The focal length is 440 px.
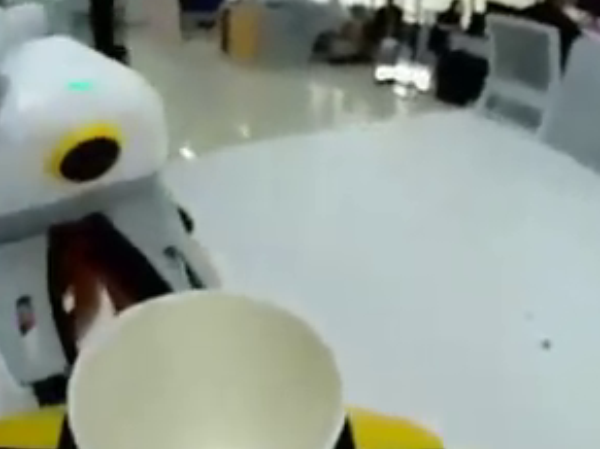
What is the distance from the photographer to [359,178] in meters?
0.599

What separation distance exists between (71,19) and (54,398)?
244.83 inches

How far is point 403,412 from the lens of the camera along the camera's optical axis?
0.277 m

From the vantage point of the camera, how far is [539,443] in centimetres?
25.2

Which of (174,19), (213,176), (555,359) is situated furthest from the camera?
(174,19)

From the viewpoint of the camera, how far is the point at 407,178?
0.616 m

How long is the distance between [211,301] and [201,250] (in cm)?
7.1

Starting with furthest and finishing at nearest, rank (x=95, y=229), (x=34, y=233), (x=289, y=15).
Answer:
(x=289, y=15) > (x=95, y=229) > (x=34, y=233)

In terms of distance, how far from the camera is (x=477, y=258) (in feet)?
1.476

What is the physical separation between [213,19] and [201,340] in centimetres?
618.9

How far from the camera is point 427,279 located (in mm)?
411

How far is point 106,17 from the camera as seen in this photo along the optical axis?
1.834ft

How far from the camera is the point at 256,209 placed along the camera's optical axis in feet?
1.634

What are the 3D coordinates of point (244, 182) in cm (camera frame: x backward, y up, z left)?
(-55.8, 5.4, 7.1)

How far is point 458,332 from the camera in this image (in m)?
0.350

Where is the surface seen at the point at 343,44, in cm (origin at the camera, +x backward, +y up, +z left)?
(-515.4, 222.7, -61.9)

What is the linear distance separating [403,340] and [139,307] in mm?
264

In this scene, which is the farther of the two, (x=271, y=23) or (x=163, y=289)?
(x=271, y=23)

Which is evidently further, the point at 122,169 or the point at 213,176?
the point at 213,176

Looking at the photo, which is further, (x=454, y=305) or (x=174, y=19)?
(x=174, y=19)

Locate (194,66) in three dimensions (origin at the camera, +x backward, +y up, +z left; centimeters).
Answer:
(-499.8, 193.9, 122.4)

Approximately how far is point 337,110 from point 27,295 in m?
3.890

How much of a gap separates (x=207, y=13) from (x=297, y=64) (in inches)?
60.92
